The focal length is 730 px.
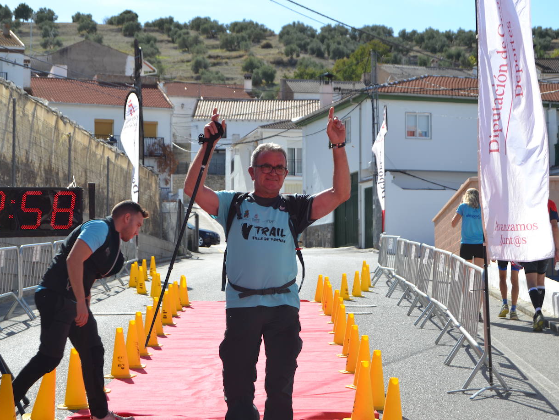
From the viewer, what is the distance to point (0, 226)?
6.38 meters

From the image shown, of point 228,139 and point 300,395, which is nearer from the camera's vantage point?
point 300,395

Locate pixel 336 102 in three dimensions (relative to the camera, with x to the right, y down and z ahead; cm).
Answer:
(289, -544, 3701)

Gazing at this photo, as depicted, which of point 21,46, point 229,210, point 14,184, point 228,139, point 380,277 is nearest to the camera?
point 229,210

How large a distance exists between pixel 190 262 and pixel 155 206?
5.45 m

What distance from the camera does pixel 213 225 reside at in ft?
165

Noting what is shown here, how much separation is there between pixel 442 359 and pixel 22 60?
50.9 metres

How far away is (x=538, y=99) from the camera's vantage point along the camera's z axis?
23.7 feet

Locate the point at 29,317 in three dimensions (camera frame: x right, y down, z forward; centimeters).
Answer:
(-397, 171, 1165)

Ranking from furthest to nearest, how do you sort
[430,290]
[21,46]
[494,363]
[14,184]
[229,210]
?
[21,46]
[14,184]
[430,290]
[494,363]
[229,210]

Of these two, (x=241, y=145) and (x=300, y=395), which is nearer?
(x=300, y=395)

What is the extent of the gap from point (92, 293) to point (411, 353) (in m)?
8.36

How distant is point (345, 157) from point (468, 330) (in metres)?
3.91

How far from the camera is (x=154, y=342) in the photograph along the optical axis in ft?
29.5

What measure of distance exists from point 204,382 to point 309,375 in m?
1.06

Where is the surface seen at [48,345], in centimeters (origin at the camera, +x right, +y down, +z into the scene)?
(-168, 98, 532)

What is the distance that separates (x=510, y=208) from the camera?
23.6 feet

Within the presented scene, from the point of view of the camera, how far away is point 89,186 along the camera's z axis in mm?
8089

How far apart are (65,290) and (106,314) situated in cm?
682

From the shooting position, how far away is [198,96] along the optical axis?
3140 inches

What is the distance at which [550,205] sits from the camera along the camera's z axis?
10.2 m

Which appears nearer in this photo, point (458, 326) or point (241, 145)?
point (458, 326)

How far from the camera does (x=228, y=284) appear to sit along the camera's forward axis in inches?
176
